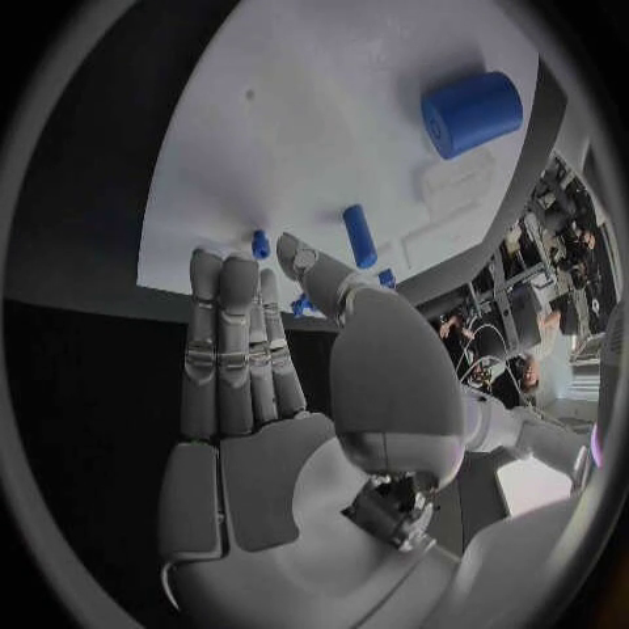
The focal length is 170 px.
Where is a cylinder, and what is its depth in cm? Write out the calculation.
Pixel: (366, 256)
Endpoints: (351, 206), (368, 266)
Size in pixels = sqrt((368 - 351)^2 + (266 - 206)^2) = 62 px
Physical size: about 4.0 cm
Distance from the camera = focal length * physical size / size in pixels = 170 * 4.0 / 62 = 11.0 cm
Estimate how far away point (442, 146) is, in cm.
6.5
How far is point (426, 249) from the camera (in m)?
0.219
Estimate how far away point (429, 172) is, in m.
0.107
